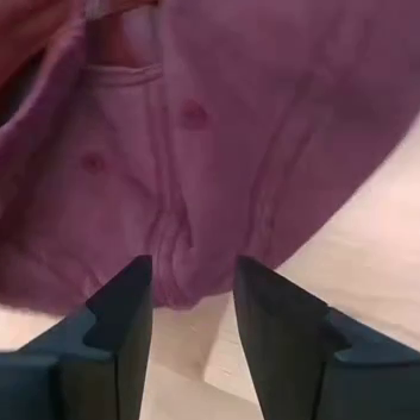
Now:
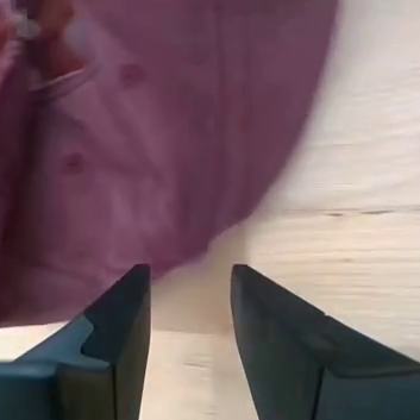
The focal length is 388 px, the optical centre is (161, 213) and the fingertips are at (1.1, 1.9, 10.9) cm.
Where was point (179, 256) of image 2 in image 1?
[171, 300]
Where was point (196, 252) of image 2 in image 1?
[186, 302]
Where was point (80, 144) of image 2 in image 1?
[104, 143]
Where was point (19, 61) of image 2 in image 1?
[78, 42]
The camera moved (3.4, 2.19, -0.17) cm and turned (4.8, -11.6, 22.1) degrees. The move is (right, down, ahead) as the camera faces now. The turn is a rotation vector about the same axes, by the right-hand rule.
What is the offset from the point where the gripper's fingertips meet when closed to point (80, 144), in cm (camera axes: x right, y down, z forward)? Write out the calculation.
Match in image 1: (104, 143)
Lens distortion: small
Without the rotation = (104, 143) rotated by (-4.8, 11.6, -22.1) degrees = (166, 187)
Shift in x = 166 - 80 = 86 px
Pixels from centre = 166 - 161 = 5 px
Depth = (focal length * move right - pixels from centre * move ahead) / shift = (388 * 3.4 - 5 * (-0.17)) / 86 = (1319.2 - (-0.85)) / 86 = 1320.05 / 86 = 15.3 cm
Right of the camera = (x - centre x) * depth / focal length = (80 - 161) * 15.3 / 388 = -3.2 cm
Down from the camera = (y - centre y) * depth / focal length = (144 - 213) * 15.3 / 388 = -2.7 cm
Offset = (right, down, depth) - fingertips = (-3.2, -2.7, 15.3) - (1.1, 1.9, 10.9) = (-4.3, -4.6, 4.4) cm
Would the fingertips close on that exact spot? no
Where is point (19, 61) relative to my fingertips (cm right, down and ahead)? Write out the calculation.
Match in image 1: (78, 42)
Lens distortion: small
Without the rotation = (78, 42) rotated by (-4.8, 11.6, -22.1) degrees = (109, 110)
Shift in x = 109 - 19 = 90 px
Pixels from centre = 109 - 161 = -52 px
Depth = (focal length * move right - pixels from centre * move ahead) / shift = (388 * 3.4 - (-52) * (-0.17)) / 90 = (1319.2 - 8.84) / 90 = 1310.36 / 90 = 14.6 cm
Right of the camera = (x - centre x) * depth / focal length = (19 - 161) * 14.6 / 388 = -5.3 cm
Down from the camera = (y - centre y) * depth / focal length = (61 - 213) * 14.6 / 388 = -5.7 cm
Offset = (right, down, depth) - fingertips = (-5.3, -5.7, 14.6) - (1.1, 1.9, 10.9) = (-6.4, -7.6, 3.7) cm
Would the fingertips close on that exact spot? no
